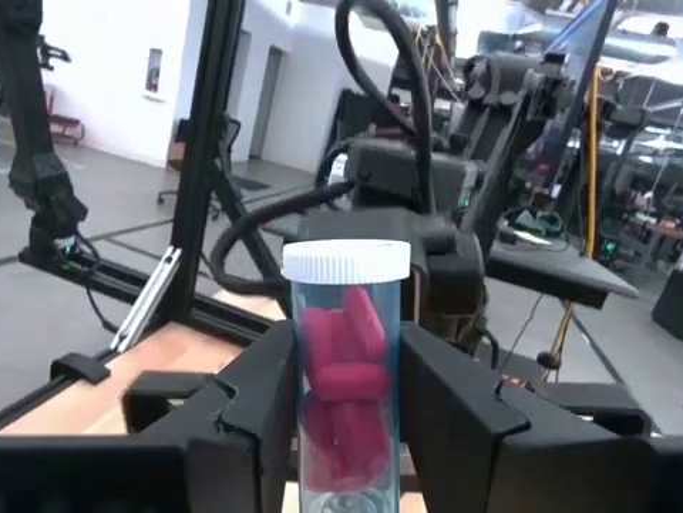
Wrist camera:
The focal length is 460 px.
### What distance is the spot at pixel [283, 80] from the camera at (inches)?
218 in

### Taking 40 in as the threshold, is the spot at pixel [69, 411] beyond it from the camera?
nope

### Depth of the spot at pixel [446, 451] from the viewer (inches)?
3 in

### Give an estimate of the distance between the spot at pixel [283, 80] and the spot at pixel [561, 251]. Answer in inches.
199 in

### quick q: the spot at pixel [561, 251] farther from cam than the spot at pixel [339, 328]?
yep

